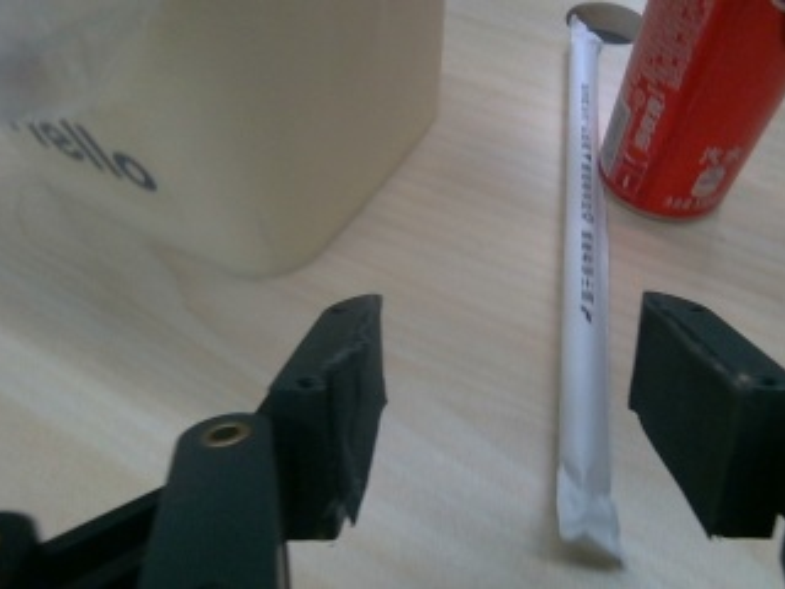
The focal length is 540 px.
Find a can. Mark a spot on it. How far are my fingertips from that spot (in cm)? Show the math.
Where the fingertips would meet: at (502, 325), depth ≈ 11.2 cm
Can: at (722, 50), depth ≈ 16.4 cm
Forward = object depth − fingertip depth = 16.4 − 11.2 = 5.2 cm
Right of the fingertips ≈ 7.2 cm
Down from the fingertips ≈ -8.2 cm
Total distance = √(forward² + right² + down²) = √(5.2² + 7.2² + (-8.2)²) = 12.1 cm
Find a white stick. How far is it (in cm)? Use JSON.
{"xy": [589, 526], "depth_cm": 15.8}
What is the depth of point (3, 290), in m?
0.20
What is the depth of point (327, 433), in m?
0.07
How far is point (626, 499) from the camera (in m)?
0.16
